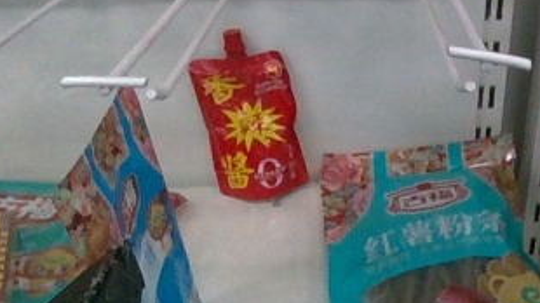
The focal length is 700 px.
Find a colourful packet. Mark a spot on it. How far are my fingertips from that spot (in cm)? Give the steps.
Where the fingertips would meet: at (419, 280), depth: about 10.0 cm
Colourful packet: at (246, 98), depth: about 68.8 cm
Forward = object depth - fingertip depth = 68.8 - 10.0 = 58.8 cm
Right of the fingertips: about -11.8 cm
Down from the fingertips: about -4.5 cm
Straight-line distance = sqrt(forward^2 + right^2 + down^2) = sqrt(58.8^2 + (-11.8)^2 + (-4.5)^2) = 60.1 cm
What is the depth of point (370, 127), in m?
0.729
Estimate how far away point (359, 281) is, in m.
0.586
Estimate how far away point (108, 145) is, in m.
0.437
